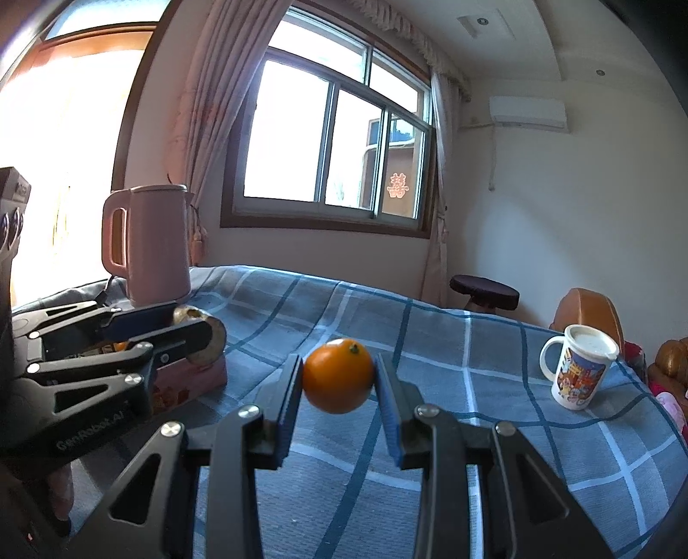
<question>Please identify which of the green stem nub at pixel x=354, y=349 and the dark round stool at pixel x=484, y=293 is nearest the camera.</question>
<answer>The nearer one is the green stem nub.</answer>
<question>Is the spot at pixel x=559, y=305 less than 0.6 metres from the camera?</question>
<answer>no</answer>
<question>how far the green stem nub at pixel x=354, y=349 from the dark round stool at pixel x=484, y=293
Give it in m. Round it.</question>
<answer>Looks like 2.0 metres.</answer>
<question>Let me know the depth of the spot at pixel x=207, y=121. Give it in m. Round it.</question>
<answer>The depth is 0.8 metres.</answer>
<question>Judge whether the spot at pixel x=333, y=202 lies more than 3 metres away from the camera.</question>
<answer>no</answer>
